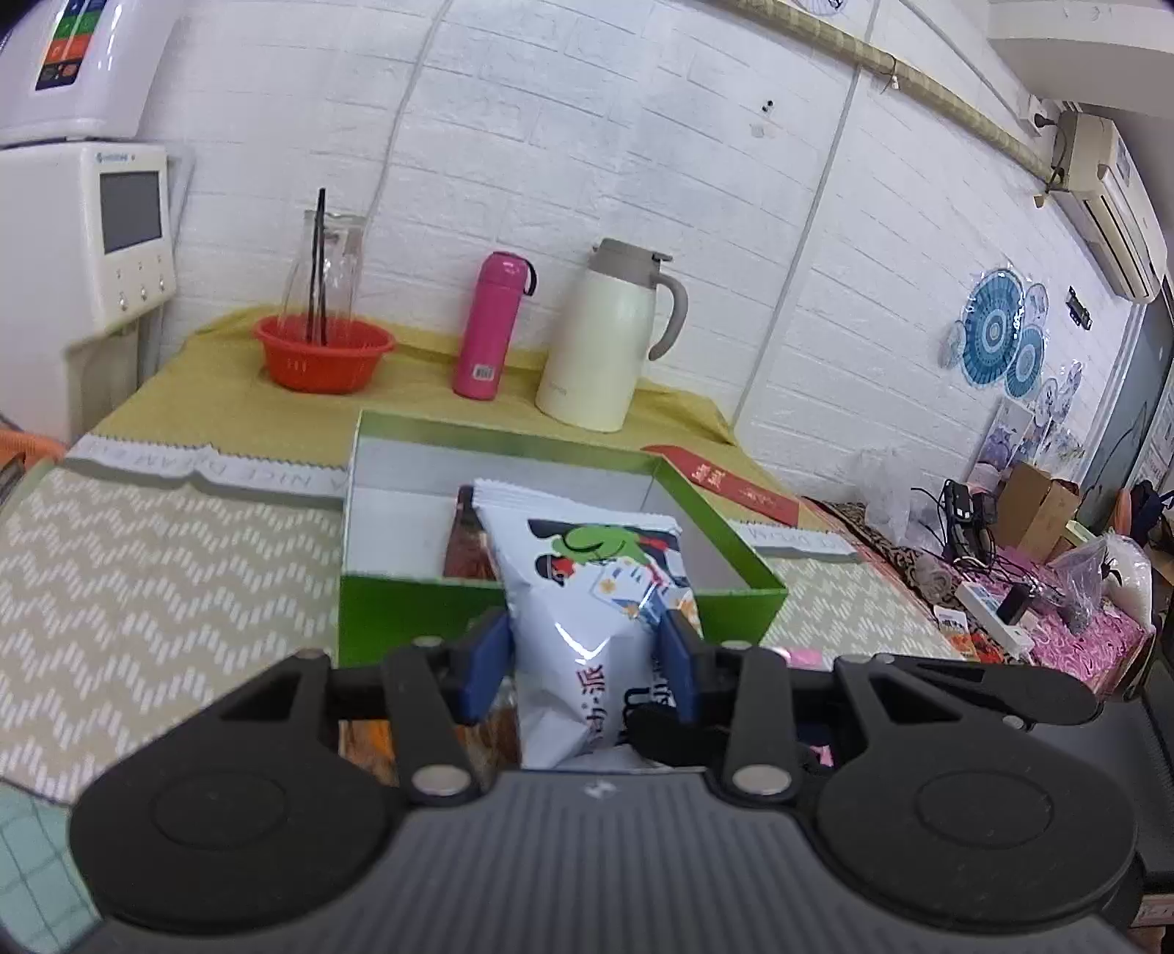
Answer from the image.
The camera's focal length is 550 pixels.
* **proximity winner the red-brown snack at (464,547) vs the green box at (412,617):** green box
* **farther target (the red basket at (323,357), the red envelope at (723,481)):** red envelope
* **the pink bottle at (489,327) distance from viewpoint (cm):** 68.2
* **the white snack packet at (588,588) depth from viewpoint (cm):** 15.4
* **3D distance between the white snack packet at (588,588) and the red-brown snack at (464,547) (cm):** 22.8
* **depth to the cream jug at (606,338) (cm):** 70.1
